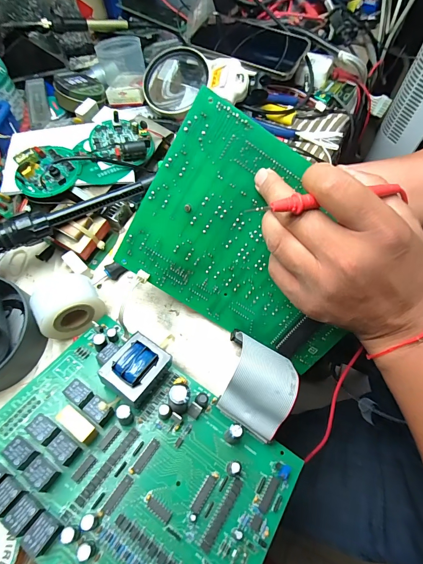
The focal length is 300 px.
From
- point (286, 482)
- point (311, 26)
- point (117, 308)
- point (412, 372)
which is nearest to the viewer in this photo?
point (412, 372)

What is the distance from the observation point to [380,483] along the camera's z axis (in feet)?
1.136

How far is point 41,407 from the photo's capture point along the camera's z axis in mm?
251

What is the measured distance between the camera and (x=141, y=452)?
242 mm

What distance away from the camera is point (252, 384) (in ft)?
0.787

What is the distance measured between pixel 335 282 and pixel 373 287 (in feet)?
0.074

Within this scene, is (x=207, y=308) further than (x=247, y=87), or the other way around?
(x=247, y=87)

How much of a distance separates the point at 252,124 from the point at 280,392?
202 millimetres

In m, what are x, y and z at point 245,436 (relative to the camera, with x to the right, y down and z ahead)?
(0.030, 0.134, 0.262)

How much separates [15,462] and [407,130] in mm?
868

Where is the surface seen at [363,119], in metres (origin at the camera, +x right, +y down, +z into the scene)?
(0.269, -0.288, 0.540)

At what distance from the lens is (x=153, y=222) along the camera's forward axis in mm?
260

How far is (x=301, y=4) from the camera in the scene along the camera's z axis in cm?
48.2

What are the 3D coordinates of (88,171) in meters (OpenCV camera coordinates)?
(-0.137, -0.123, 0.339)

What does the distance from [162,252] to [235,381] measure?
0.414 feet

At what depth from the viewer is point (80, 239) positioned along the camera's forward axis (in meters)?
0.324

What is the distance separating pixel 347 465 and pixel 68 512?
1.023 ft

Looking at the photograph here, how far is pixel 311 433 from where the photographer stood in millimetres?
431

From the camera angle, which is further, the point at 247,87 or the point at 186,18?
the point at 186,18

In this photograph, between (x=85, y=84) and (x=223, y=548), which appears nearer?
(x=223, y=548)

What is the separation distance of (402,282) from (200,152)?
167 mm

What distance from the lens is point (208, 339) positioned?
0.297 metres

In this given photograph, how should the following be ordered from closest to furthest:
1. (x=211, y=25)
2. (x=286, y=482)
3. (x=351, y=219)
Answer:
(x=351, y=219)
(x=286, y=482)
(x=211, y=25)
